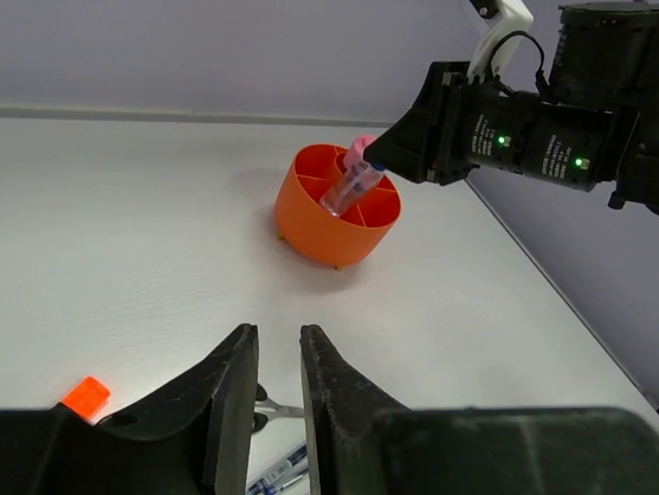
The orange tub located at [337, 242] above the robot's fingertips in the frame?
yes

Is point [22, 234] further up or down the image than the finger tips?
up

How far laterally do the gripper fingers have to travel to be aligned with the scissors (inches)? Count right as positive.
-0.7

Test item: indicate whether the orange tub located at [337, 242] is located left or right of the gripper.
right

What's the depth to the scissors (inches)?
17.9

